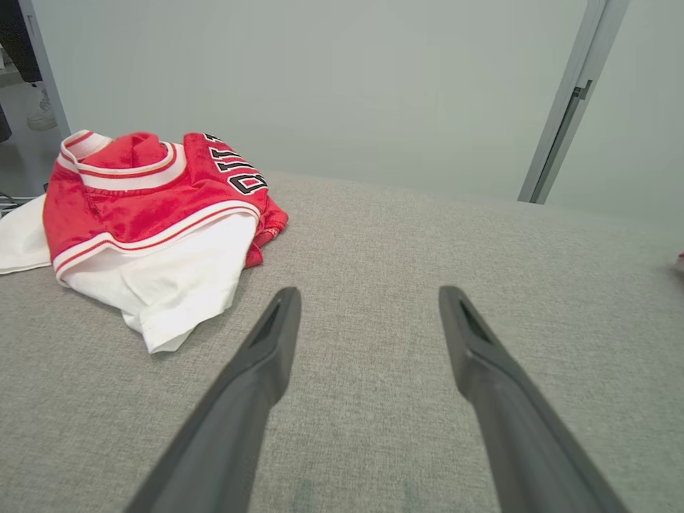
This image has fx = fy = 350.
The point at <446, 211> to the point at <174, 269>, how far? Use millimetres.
288 millimetres
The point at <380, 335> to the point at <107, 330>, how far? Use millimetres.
169 millimetres
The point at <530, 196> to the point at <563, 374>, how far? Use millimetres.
652 millimetres
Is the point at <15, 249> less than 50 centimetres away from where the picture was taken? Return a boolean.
true
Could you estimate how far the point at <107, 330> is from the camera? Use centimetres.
22.6 centimetres.
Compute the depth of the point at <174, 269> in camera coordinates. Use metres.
Looks like 0.231 metres.
